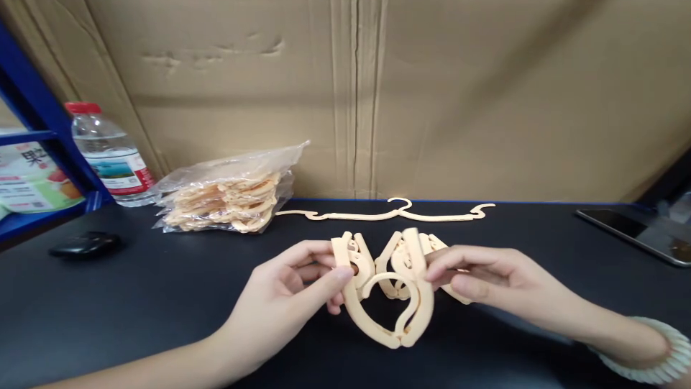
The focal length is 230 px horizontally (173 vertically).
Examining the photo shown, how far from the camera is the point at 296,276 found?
8.61 inches

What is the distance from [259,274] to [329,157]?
0.318m

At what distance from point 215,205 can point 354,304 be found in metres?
0.301

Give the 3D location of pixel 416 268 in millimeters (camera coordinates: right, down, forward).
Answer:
(62, 86, 200)

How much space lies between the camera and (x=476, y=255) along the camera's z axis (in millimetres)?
187

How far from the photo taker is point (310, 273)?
8.73 inches

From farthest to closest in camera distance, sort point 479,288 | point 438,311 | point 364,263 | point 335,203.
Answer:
point 335,203 → point 438,311 → point 364,263 → point 479,288

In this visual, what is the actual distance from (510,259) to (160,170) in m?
0.599

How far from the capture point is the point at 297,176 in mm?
483

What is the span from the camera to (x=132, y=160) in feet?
1.334

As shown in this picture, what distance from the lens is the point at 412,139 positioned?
39.5cm

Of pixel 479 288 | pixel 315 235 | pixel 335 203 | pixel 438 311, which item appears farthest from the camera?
pixel 335 203

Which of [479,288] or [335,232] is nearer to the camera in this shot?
[479,288]

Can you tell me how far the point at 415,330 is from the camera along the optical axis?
19.8 cm

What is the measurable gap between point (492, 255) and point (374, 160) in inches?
11.73

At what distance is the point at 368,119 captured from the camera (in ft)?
1.274

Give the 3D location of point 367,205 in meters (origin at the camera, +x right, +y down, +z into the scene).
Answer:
(0.048, 0.031, 0.490)

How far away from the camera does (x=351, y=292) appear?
0.200m

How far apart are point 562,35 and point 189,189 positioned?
609mm

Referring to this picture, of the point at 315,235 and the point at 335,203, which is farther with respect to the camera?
the point at 335,203

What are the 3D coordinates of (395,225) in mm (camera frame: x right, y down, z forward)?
(93, 76, 417)

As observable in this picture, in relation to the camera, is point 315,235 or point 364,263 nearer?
point 364,263

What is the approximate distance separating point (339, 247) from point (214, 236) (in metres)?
0.267
